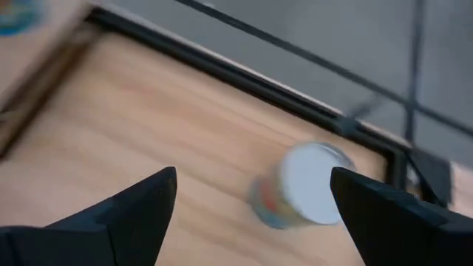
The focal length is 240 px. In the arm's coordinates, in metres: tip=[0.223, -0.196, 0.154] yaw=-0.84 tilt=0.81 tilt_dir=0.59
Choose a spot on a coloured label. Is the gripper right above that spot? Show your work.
Coloured label: at (302, 185)
Spot straight below the gripper: (221, 216)
Gap right in the image ≈ 0.052 m
Gap up in the image ≈ 0.013 m
Image right, in the arm's axes = (cos(yaw), sin(yaw)) = (cos(-0.84), sin(-0.84)) = (0.667, -0.745)
Image up, in the arm's axes = (-sin(yaw), cos(yaw)) = (0.745, 0.667)
Move = gap right × image right + gap up × image up = 0.052 × (0.667, -0.745) + 0.013 × (0.745, 0.667) = (0.044, -0.030) m
Goal = tip + move = (0.223, -0.196) + (0.044, -0.030) = (0.267, -0.226) m
Distance to move = √(0.044² + (-0.030)²) = 0.053 m
Lined up (within 0.02 m)? 0.053 ≥ 0.02, so no
